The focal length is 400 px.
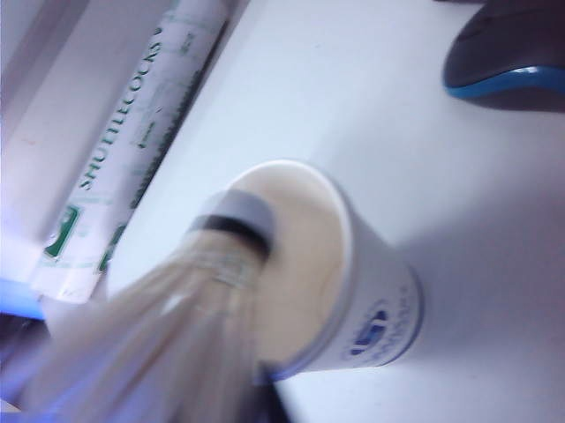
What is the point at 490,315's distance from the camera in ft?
0.561

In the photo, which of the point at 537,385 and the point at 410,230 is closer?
the point at 537,385

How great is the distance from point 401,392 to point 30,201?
1.720ft

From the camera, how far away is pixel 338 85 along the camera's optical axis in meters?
0.281

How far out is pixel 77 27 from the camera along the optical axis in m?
0.501

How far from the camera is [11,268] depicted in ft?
1.756

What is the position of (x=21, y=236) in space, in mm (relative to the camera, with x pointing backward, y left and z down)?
(-532, 351, 35)

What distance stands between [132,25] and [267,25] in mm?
275

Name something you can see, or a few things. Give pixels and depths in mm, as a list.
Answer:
- shuttlecock tube (142, 142): 468 mm

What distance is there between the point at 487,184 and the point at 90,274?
1.391ft

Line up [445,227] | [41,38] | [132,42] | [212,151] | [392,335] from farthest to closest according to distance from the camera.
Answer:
[132,42] > [41,38] > [212,151] > [445,227] > [392,335]

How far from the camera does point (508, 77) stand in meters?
0.172

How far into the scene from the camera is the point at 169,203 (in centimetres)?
35.3

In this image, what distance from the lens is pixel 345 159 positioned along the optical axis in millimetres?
253

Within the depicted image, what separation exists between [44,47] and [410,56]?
447mm

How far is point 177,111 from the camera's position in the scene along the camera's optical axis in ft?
1.621

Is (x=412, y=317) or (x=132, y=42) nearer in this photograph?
(x=412, y=317)

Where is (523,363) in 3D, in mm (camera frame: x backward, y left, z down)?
(-159, -93, 60)
